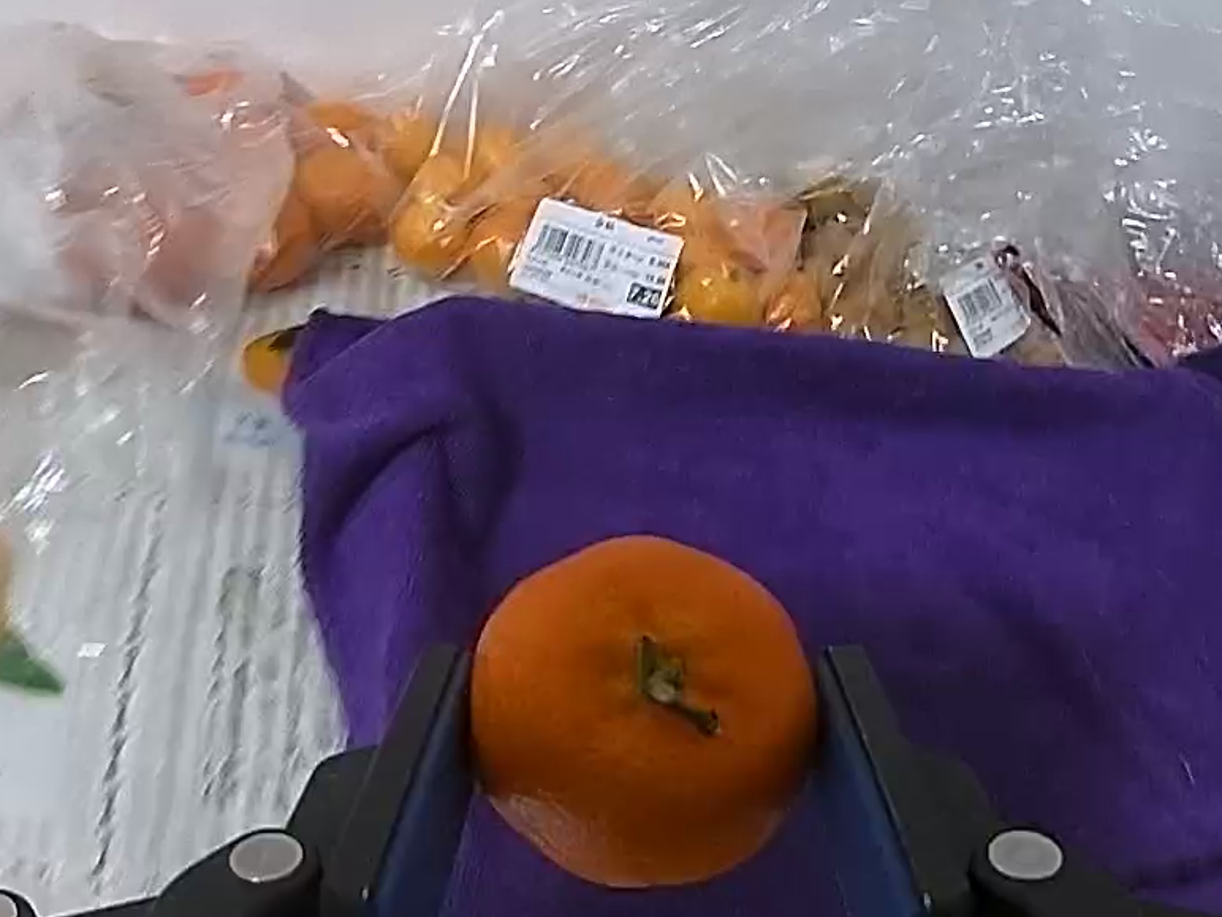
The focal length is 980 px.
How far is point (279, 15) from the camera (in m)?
0.374
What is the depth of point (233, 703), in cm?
23.2
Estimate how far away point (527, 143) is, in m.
0.361
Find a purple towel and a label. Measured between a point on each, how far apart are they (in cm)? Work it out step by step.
Purple towel: pixel (1073, 580), depth ≈ 32.2 cm
Label: pixel (581, 258), depth ≈ 35.4 cm
Offset across the image ≈ 21.2 cm
Depth offset = 35.4 − 32.2 = 3.2 cm
Straight-line distance = √(offset across the image² + depth offset²) = √(21.2² + 3.2²) = 21.4 cm
